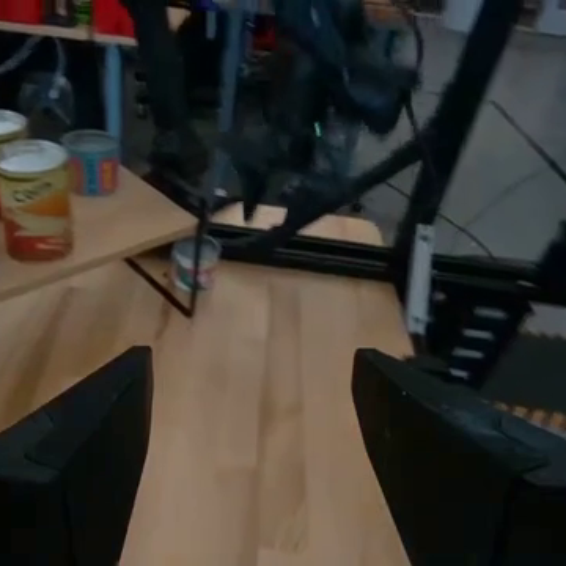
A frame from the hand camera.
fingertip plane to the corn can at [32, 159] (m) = 0.38
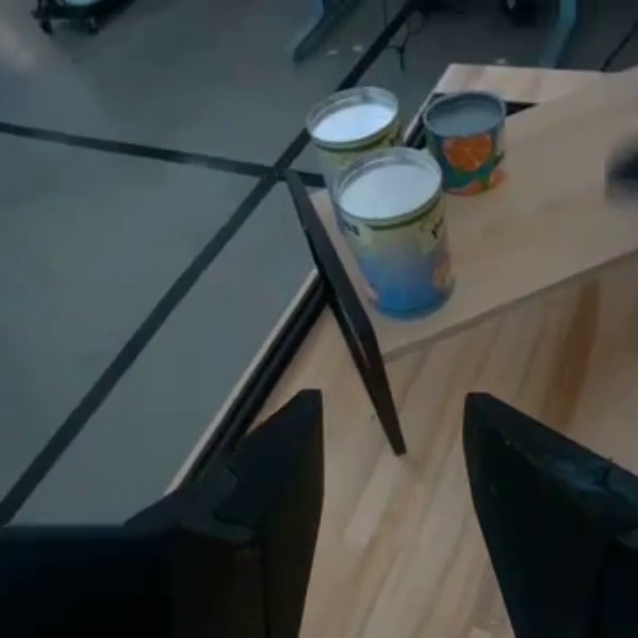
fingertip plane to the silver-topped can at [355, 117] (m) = 0.33
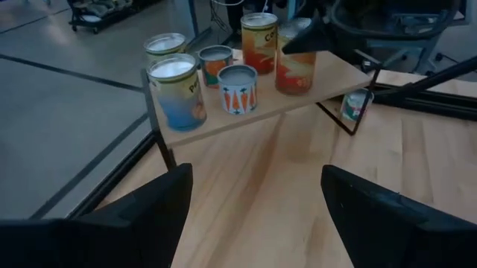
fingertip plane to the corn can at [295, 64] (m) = 0.31
